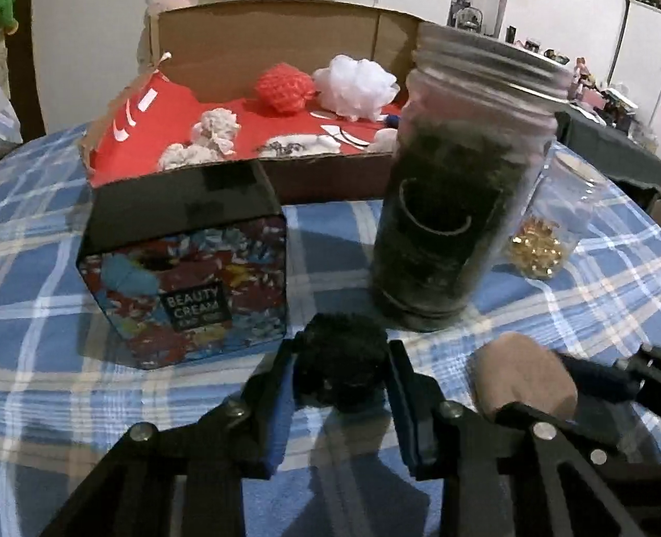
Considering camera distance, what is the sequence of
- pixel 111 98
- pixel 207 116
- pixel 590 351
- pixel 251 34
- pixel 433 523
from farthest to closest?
1. pixel 111 98
2. pixel 251 34
3. pixel 207 116
4. pixel 590 351
5. pixel 433 523

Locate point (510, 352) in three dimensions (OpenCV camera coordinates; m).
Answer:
(0.087, 0.041, 0.134)

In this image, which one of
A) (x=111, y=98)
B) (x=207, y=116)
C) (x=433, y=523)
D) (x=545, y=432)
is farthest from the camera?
(x=111, y=98)

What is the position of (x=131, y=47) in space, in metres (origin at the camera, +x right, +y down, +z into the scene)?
(-0.772, -0.842, 0.823)

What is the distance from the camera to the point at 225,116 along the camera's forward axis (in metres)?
0.230

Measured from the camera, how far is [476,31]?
1.025 meters

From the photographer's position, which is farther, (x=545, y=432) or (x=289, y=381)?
(x=289, y=381)

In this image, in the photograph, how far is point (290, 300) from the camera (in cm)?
15.5

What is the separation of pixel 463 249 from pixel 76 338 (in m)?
0.181

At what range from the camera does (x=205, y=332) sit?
116 mm

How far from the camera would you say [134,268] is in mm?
84

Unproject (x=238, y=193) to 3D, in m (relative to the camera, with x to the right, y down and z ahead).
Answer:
(-0.030, -0.025, 0.100)

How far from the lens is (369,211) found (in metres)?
0.204

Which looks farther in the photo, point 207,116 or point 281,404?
point 207,116

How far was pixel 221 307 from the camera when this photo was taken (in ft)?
0.363

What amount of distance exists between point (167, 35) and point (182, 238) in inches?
14.52

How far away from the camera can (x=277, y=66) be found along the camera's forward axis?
31.8cm

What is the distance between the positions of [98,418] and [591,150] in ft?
4.173

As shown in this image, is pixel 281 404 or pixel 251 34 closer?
pixel 281 404

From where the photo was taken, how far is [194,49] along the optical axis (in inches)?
11.83

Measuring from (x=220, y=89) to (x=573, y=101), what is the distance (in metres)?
1.580

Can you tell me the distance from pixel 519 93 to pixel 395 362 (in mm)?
94

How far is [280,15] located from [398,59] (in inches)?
6.92
